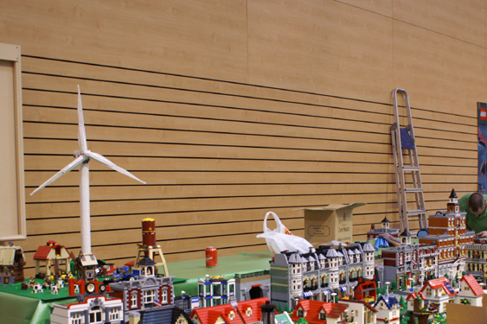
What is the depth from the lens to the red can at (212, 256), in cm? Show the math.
Opposite edges: (210, 246), (211, 267)
Actual span across the line of sight ≈ 12.3 cm
Span in pixels = sqrt((211 - 210)^2 + (267 - 246)^2) = 21 px
Focal length ≈ 690 px
Depth = focal length * actual span / span in pixels = 690 * 12.3 / 21 = 404.1 cm
